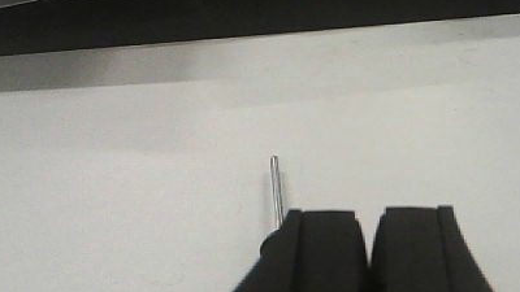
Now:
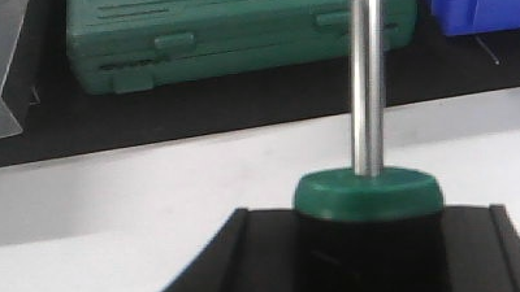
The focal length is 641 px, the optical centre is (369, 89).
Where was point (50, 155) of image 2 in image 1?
[166, 37]
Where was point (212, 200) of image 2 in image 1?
[305, 65]
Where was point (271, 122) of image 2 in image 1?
[358, 23]
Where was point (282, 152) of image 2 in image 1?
[368, 41]
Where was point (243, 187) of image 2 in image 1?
[333, 59]
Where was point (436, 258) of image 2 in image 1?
on the gripper
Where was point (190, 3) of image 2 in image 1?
out of view
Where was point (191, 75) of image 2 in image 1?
out of view
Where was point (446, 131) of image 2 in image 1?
out of view
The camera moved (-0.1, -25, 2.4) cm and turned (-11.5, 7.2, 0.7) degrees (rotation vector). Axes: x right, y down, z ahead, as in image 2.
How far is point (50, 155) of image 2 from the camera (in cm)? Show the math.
Match in image 1: (166, 37)
Lens distortion: small
With the camera's turn undone = (166, 37) rotated by (11.5, -7.2, -0.7) degrees = (61, -100)
Shift in y = -100 - 155 = -255 px
Pixels from centre = -100 - 89 = -189 px
Depth = (focal length * move down - pixels from centre * move ahead) / shift = (641 * (-25) - (-189) * 2.4) / (-255) = (-16025 - (-453.6)) / (-255) = -15571.4 / (-255) = 61.1 cm
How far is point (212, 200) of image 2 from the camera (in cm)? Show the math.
Match in image 1: (305, 65)
Lens distortion: small
With the camera's turn undone = (305, 65) rotated by (11.5, -7.2, -0.7) degrees = (218, -67)
Shift in y = -67 - 200 = -267 px
Pixels from centre = -67 - 89 = -156 px
Depth = (focal length * move down - pixels from centre * move ahead) / shift = (641 * (-25) - (-156) * 2.4) / (-267) = (-16025 - (-374.4)) / (-267) = -15650.6 / (-267) = 58.6 cm
